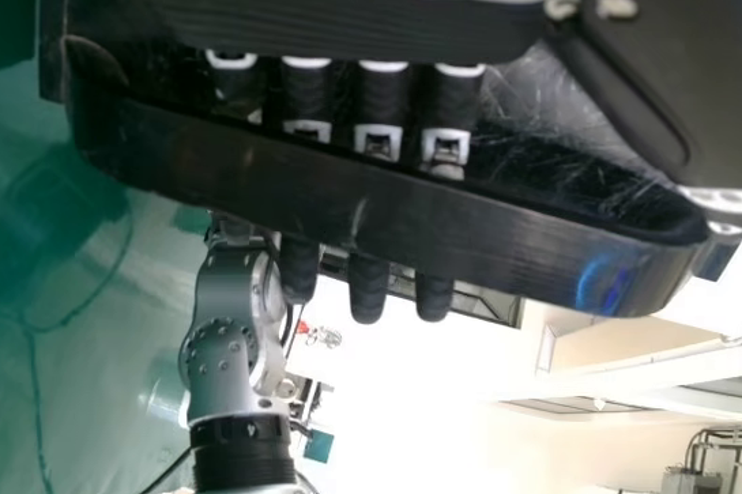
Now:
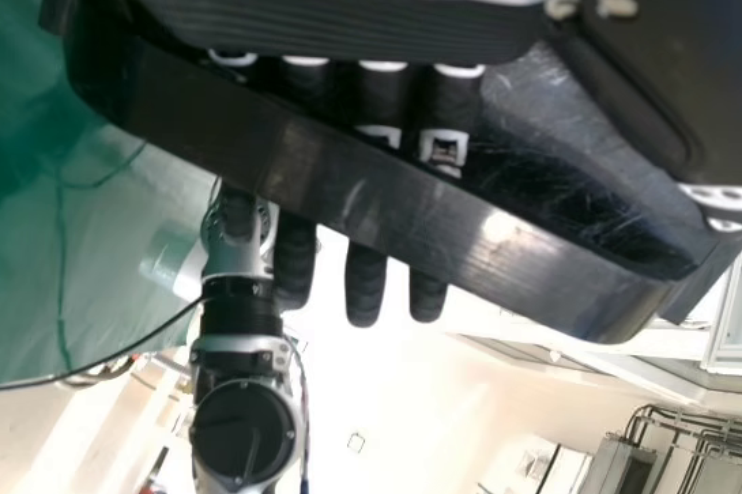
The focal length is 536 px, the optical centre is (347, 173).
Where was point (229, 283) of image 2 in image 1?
[219, 427]
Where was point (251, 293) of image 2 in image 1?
[247, 435]
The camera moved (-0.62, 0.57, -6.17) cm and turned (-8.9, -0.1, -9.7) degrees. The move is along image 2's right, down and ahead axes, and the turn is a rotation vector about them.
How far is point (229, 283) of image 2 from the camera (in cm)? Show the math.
Same point in image 1: (219, 427)
Lens distortion: too large to triangulate
Depth by eye ≈ 33.1 cm
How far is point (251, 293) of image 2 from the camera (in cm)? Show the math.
Same point in image 1: (247, 435)
Lens distortion: too large to triangulate
Depth by eye ≈ 32.9 cm
